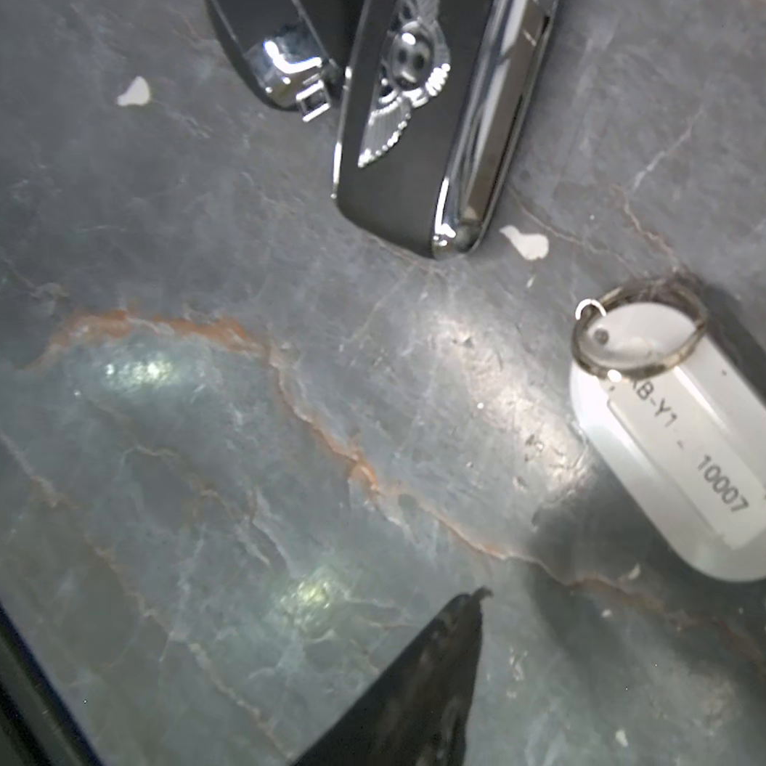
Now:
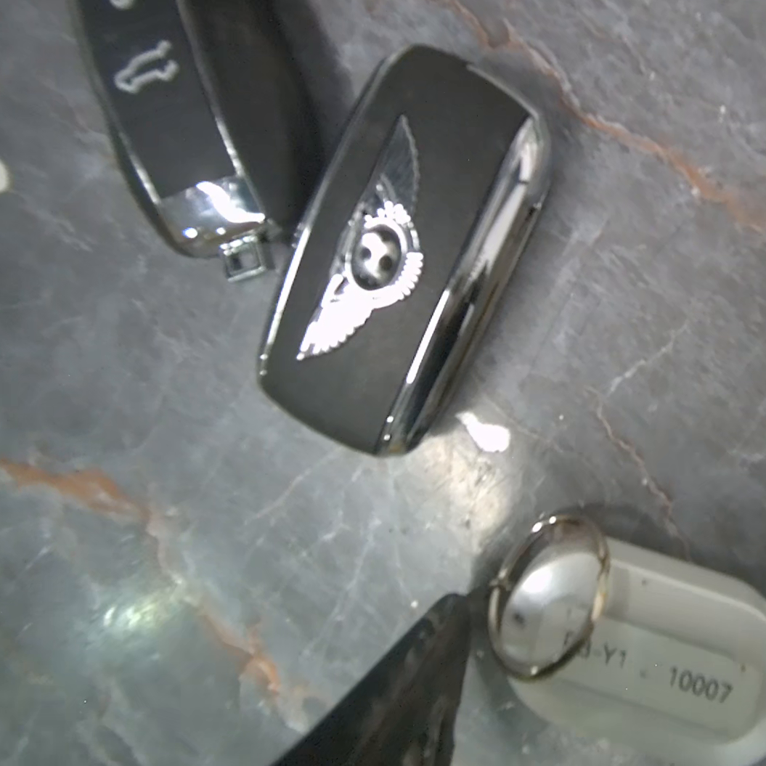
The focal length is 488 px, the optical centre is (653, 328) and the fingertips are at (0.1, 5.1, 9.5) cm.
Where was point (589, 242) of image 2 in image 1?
[603, 47]
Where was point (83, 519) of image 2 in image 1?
[225, 359]
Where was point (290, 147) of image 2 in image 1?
out of view
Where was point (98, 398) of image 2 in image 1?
[225, 258]
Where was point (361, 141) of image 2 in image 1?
out of view
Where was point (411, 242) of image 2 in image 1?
[438, 41]
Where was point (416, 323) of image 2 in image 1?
[449, 116]
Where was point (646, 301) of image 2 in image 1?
[661, 93]
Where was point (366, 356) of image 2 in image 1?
[411, 153]
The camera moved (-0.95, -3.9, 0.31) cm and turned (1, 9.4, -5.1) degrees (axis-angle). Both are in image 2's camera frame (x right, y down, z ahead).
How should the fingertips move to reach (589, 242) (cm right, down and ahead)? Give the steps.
Match in image 1: (603, 47)
Lens distortion: small
With the camera's turn undone = (603, 47) rotated by (-1, -9.4, 5.1) degrees = (547, 44)
Shift in y = 44 - 242 = -198 px
Pixels from centre = 44 - 328 = -284 px
Depth = (focal length × move down - pixels from centre × move ahead) / shift = (488 × (-3.9) - (-284) × 0.31) / (-198) = (-1903.2 - (-88.04)) / (-198) = -1815.16 / (-198) = 9.2 cm
Right of the camera = (x - centre x) × depth / focal length = (589 - 653) × 9.2 / 488 = -1.2 cm
Down from the camera = (y - centre y) × depth / focal length = (242 - 328) × 9.2 / 488 = -1.6 cm
From the fingertips = (right, down, depth) - fingertips = (-1.2, -1.6, 9.2) - (0.1, 5.1, 9.5) = (-1.3, -6.7, -0.3) cm
Between the fingers? no
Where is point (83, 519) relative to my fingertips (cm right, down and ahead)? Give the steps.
Match in image 1: (225, 359)
Lens distortion: small
With the camera's turn undone = (225, 359) rotated by (-1, -9.4, 5.1) degrees = (56, 325)
Shift in y = 325 - 519 = -194 px
Pixels from centre = 325 - 328 = -3 px
Depth = (focal length × move down - pixels from centre × move ahead) / shift = (488 × (-3.9) - (-3) × 0.31) / (-194) = (-1903.2 - (-0.93)) / (-194) = -1902.27 / (-194) = 9.8 cm
Right of the camera ≈ -11.5 cm
Down from the camera ≈ 3.6 cm
From the fingertips = (right, down, depth) - fingertips = (-11.5, 3.6, 9.8) - (0.1, 5.1, 9.5) = (-11.6, -1.5, 0.3) cm
Between the fingers? no
